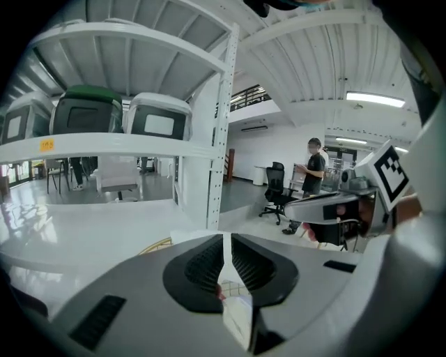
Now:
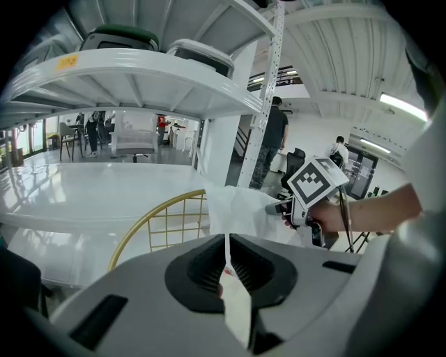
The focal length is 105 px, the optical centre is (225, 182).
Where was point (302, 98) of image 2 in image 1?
[274, 113]
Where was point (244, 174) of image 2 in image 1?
[212, 213]
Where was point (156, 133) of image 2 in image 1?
[137, 169]
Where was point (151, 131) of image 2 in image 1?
[132, 169]
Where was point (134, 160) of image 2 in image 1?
[119, 195]
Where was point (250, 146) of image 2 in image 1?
[212, 187]
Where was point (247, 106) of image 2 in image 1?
[200, 156]
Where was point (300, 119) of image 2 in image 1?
[275, 132]
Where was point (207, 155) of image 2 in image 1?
[185, 189]
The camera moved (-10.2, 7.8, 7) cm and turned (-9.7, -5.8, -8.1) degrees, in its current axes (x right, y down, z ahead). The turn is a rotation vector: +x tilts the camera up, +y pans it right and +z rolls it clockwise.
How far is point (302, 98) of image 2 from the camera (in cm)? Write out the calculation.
Same point in image 1: (274, 113)
Lens distortion: too large to triangulate
Estimated depth ≈ 207.4 cm
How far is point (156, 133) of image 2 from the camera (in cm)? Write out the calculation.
Same point in image 1: (137, 169)
Lens distortion: too large to triangulate
Estimated depth ≈ 99.5 cm
